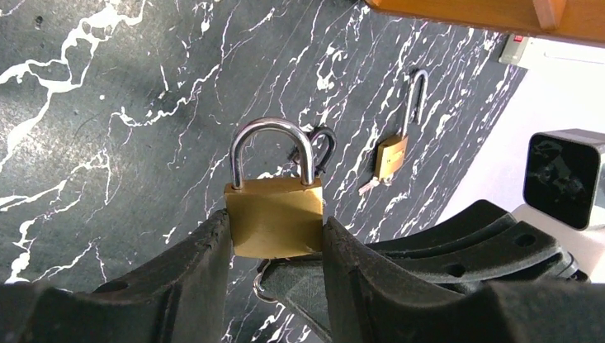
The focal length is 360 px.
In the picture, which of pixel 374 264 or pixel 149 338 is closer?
pixel 149 338

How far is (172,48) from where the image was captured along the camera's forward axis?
228 millimetres

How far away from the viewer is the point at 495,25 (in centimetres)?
25.6

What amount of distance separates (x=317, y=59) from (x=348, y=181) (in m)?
0.171

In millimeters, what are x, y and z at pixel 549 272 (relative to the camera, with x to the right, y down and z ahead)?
(100, 41, 148)

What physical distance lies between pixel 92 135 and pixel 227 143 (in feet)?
0.339

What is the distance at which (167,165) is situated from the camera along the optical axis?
26.0 cm

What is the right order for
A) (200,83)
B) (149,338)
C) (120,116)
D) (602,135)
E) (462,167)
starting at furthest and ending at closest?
(462,167), (200,83), (120,116), (602,135), (149,338)

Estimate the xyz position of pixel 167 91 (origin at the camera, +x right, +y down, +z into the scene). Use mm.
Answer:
(-91, -54, 237)

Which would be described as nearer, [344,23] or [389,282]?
[389,282]

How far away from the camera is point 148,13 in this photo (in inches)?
8.26

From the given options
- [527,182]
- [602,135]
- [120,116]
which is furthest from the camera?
[120,116]

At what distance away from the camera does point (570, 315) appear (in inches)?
1.31

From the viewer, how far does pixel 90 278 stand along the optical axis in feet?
0.823

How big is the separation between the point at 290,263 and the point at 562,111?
32.03 inches

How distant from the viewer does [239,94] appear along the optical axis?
0.280m

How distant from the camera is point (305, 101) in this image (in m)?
0.335

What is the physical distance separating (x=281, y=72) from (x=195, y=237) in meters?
0.216

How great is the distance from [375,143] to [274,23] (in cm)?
22.5

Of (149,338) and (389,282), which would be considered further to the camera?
(389,282)

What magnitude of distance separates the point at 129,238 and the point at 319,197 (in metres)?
0.190

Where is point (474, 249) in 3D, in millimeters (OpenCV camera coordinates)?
(76, 34, 161)

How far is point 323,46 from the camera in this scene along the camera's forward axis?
32.4 cm
